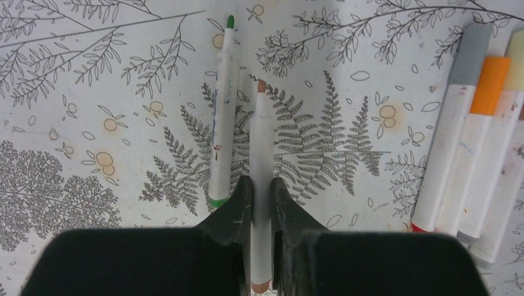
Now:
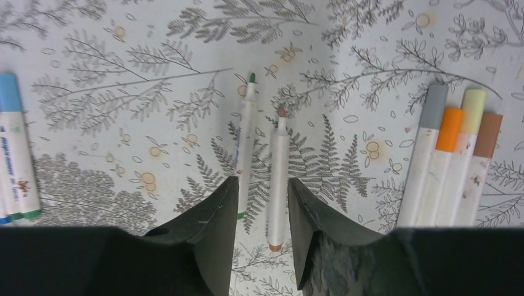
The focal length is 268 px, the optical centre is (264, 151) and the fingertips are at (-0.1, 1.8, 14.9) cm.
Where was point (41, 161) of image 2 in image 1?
out of view
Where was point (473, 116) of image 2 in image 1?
[521, 67]
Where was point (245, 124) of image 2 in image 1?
[222, 84]
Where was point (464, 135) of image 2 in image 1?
[509, 93]
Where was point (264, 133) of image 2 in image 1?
[248, 97]
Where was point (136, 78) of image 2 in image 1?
[77, 27]
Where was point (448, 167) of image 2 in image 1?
[485, 135]
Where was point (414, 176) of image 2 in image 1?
[440, 148]
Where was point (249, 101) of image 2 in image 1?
[227, 53]
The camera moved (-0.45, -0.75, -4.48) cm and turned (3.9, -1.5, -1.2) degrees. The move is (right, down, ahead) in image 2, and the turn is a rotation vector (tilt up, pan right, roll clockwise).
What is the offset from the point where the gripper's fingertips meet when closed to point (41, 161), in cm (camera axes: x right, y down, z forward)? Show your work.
Match in image 1: out of view, so can't triangulate
Depth ~ 23.1 cm
Right of the camera ~ -19.6 cm
Down from the camera ~ 0.9 cm
From the fingertips = (right, down, depth) - fingertips = (-19.6, 0.9, 23.1) - (-0.1, 1.8, 14.9) = (-19.5, -0.9, 8.2) cm
If I closed now, would that point be between the fingertips? no
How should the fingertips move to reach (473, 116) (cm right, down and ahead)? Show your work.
Match in image 1: (521, 67)
Lens distortion: small
With the camera's turn undone = (521, 67) rotated by (-3.9, 1.5, 1.2) degrees = (531, 90)
Disparity in x = 531 - 473 = 58 px
Pixels from centre = 531 - 264 = 267 px
Depth = (focal length * move right - pixels from centre * move ahead) / disparity = (268 * (-0.45) - 267 * (-4.48)) / 58 = (-120.6 - (-1196.16)) / 58 = 1075.56 / 58 = 18.5 cm
Right of the camera ~ 14.6 cm
Down from the camera ~ -2.5 cm
From the fingertips = (right, down, depth) - fingertips = (14.6, -2.5, 18.5) - (-0.1, 1.8, 14.9) = (14.7, -4.3, 3.6) cm
If I closed now, would that point be between the fingertips? no
